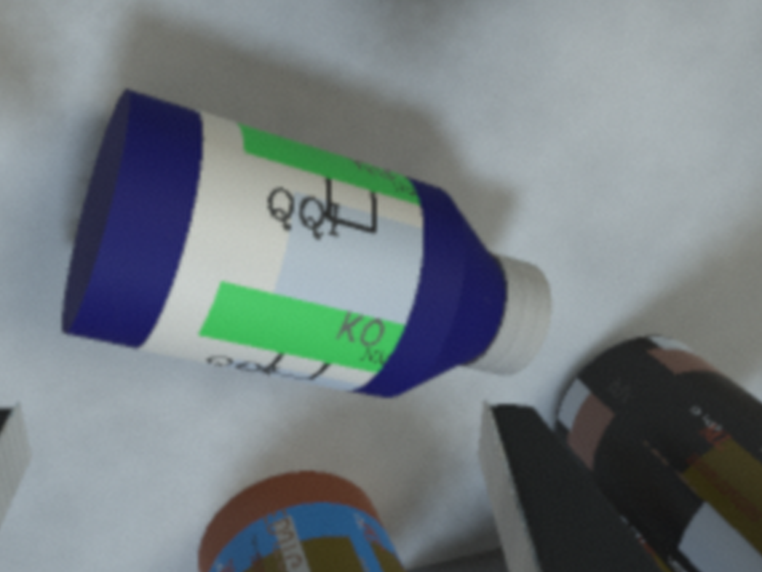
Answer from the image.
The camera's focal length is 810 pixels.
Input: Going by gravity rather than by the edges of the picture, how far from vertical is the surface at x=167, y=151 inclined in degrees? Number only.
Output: 37
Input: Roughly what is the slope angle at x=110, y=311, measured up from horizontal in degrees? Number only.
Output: 24
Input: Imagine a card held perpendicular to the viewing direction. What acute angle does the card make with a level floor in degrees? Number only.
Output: 32
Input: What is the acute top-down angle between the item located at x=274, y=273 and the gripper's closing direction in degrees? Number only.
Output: 22
